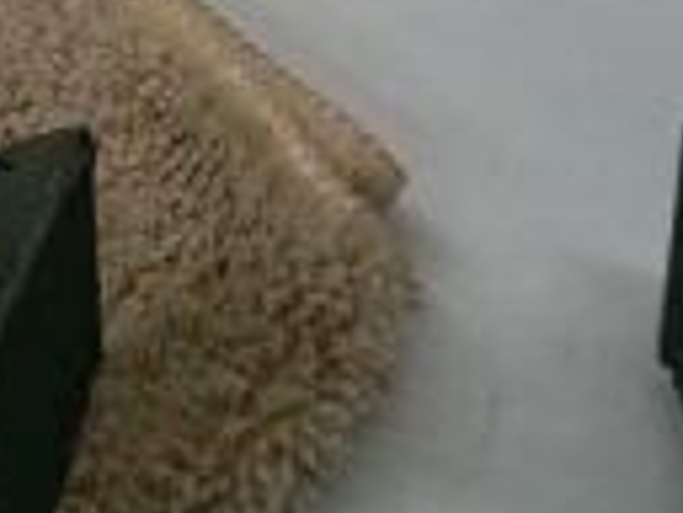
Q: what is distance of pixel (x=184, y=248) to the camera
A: about 4.1 in
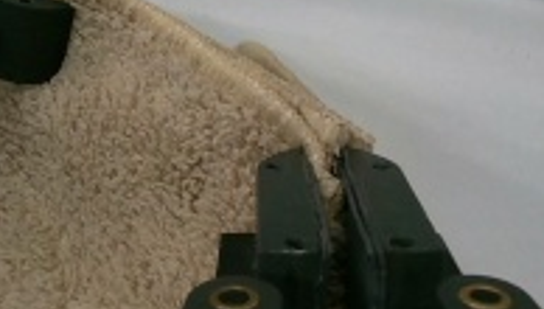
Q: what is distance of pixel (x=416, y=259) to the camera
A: about 3.0 in
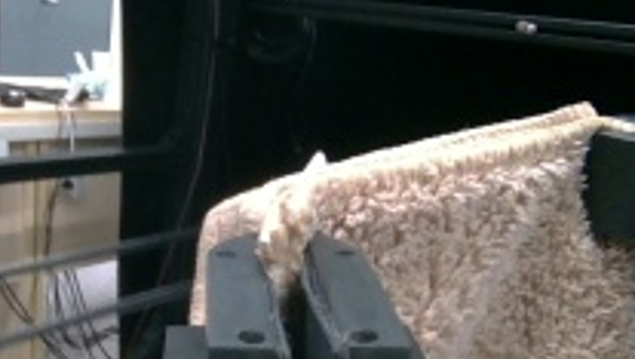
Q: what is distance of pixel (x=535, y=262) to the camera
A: about 6.7 in
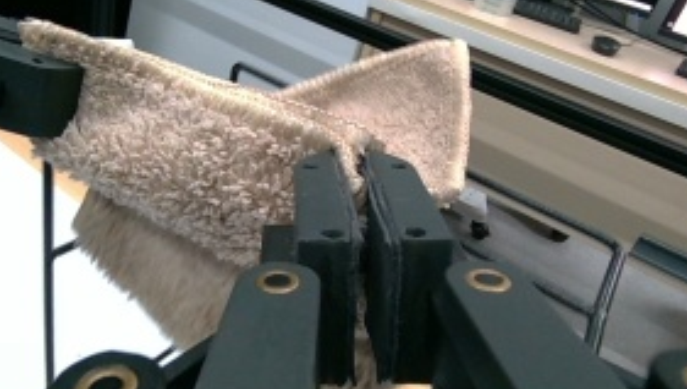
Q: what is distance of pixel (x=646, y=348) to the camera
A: about 61.6 in
